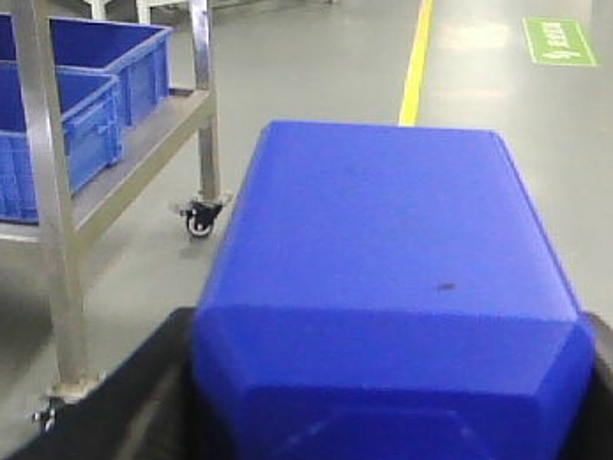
Q1. distance camera pixel (136,356)
Use a full sentence.
A1. In this image, the depth of pixel (136,356) is roughly 11.0 cm.

Q2. I want to know how far pixel (133,398) is from the camera. Use a full sentence.
A2. Seen from the camera, pixel (133,398) lies at a depth of 9.4 cm.

Q3. hey which is further back, pixel (562,137) or pixel (16,455)
Use a full sentence.
A3. Between pixel (562,137) and pixel (16,455), the more distant from the lens is pixel (562,137).

Q4. Tell me the distance from the camera to pixel (414,411). Use a full sentence.
A4. Pixel (414,411) appears at a camera distance of 9.0 cm.

Q5. is pixel (290,363) nearer to camera compared to pixel (511,85)
A5. yep

